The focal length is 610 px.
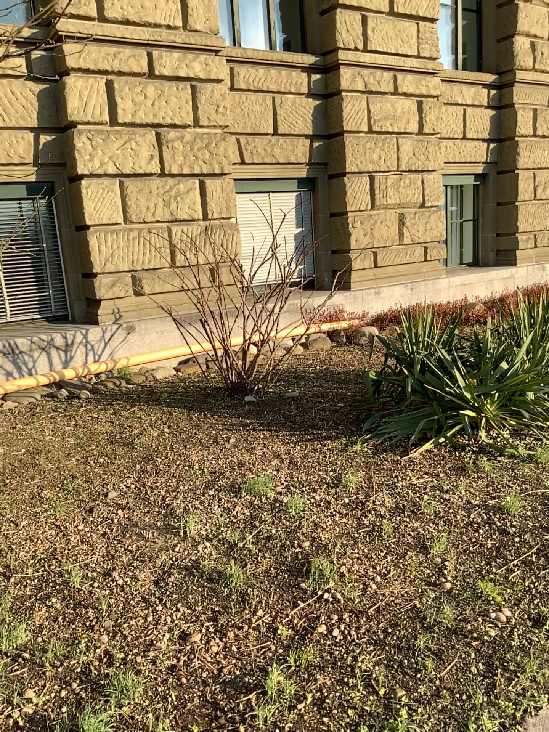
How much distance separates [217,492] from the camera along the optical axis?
3.40 meters

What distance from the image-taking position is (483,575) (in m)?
2.55

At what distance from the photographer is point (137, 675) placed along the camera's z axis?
2.05m

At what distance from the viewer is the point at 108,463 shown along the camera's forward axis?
3824mm

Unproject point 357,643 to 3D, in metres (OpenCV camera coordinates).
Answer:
(0.30, 1.02, 2.17)

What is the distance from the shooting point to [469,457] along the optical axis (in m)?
3.63

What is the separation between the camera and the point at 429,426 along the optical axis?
4.08 metres

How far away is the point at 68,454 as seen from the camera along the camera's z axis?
392cm

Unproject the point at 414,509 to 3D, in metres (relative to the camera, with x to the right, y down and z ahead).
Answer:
(0.72, 0.77, 3.11)

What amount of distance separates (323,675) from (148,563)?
102 centimetres

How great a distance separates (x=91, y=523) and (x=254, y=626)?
1173 mm

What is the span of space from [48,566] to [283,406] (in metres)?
2.44

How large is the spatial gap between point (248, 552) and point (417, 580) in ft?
2.49

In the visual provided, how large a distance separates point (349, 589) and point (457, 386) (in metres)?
2.09

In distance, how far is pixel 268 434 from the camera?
13.9 feet

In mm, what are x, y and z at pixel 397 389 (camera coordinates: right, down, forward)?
(921, 229, 4496)

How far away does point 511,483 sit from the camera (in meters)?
3.29

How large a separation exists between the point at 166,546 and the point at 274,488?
2.50 feet
